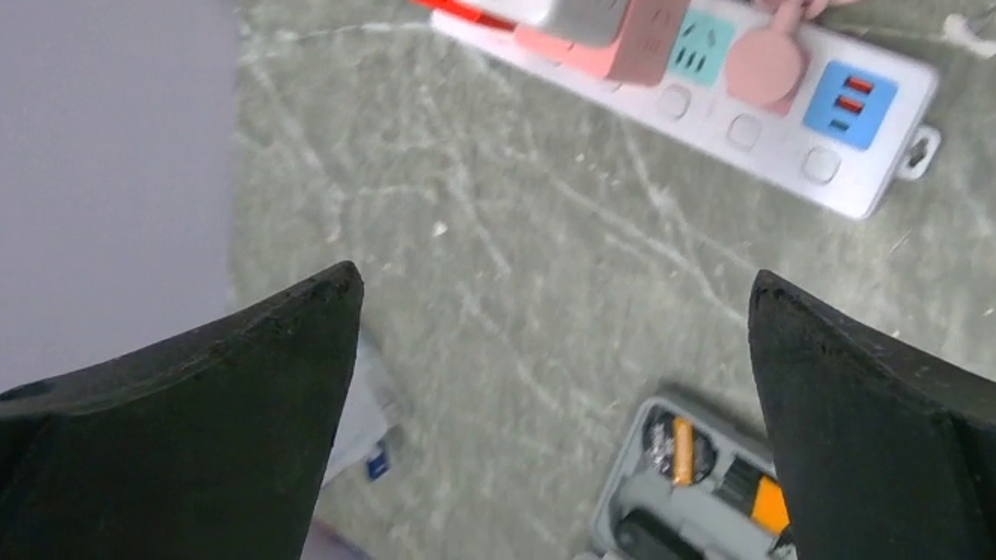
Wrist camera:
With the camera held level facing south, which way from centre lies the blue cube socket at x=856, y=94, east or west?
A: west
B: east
A
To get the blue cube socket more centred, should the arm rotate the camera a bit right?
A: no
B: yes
B
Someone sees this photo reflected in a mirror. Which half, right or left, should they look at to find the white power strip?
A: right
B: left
B
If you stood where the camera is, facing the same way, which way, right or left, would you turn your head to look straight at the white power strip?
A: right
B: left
A
